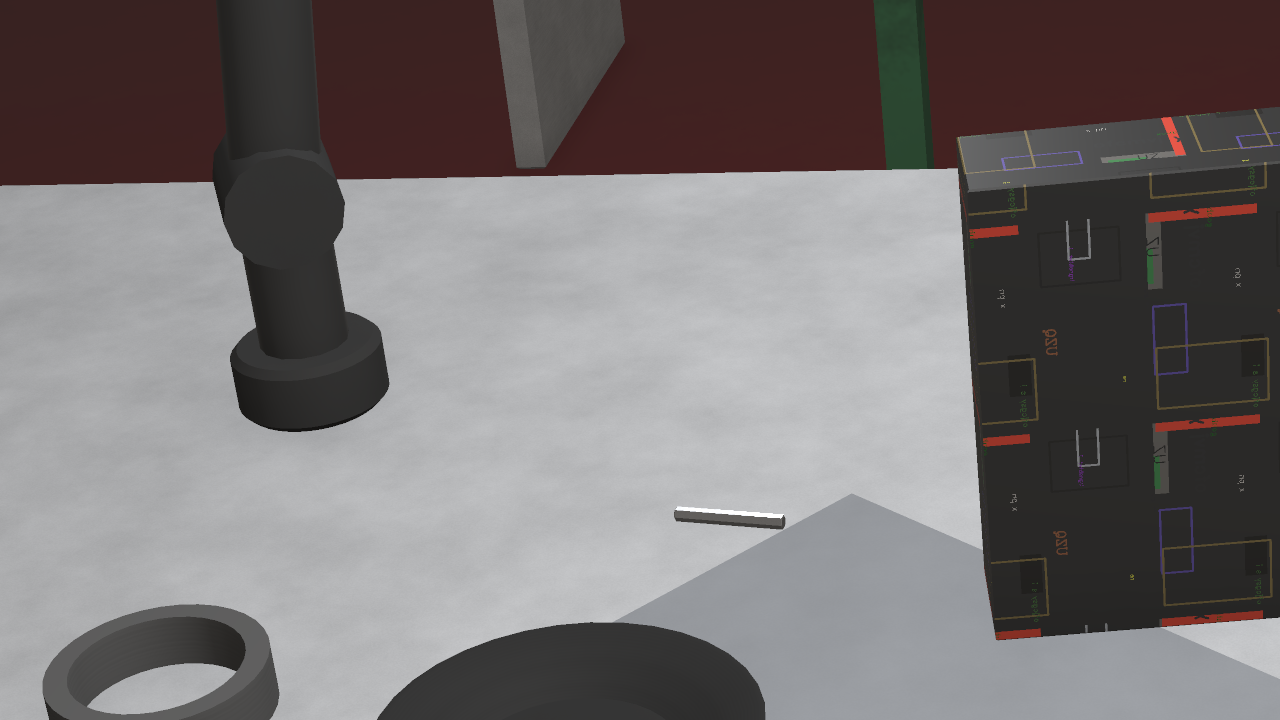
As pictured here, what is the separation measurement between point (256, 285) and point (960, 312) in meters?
0.365

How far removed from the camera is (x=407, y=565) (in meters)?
1.278

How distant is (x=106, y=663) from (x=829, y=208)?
1.841 ft

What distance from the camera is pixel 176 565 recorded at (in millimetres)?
1303

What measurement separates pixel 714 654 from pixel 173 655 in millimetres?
248

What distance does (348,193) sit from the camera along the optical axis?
169.9cm

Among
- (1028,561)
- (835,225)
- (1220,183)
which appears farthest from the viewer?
(835,225)

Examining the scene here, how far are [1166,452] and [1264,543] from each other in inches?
2.36

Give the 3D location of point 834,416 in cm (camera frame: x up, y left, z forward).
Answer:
(-2.8, -9.5, 136.4)

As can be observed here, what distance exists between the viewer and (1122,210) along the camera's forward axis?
3.521 ft

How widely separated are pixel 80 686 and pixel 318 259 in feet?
0.944

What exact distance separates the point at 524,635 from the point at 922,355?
0.332m

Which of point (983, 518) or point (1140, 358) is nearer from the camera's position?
point (1140, 358)

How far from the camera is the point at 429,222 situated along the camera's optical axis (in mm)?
1644

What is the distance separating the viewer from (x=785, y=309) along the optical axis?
1.481 meters

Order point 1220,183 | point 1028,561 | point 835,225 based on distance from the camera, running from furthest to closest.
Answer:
1. point 835,225
2. point 1028,561
3. point 1220,183

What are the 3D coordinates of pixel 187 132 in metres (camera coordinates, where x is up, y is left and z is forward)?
(0.335, 0.667, 4.104)

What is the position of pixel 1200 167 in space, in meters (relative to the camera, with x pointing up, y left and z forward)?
(0.074, -0.215, 1.066)

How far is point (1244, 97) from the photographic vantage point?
12.361ft

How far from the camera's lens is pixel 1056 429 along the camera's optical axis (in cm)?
111.6

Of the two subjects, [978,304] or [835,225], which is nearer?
[978,304]

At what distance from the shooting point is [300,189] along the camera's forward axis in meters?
1.362

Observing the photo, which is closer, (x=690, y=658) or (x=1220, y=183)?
(x=1220, y=183)
